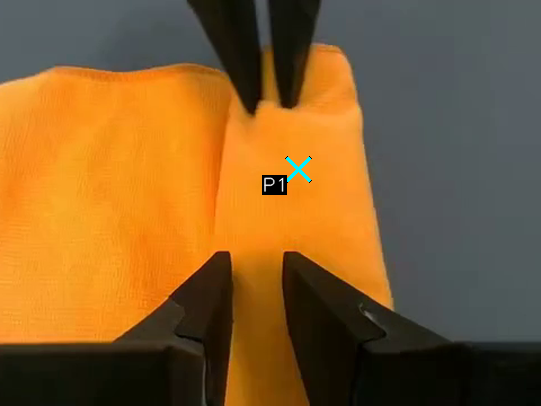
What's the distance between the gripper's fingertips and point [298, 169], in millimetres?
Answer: 42 mm
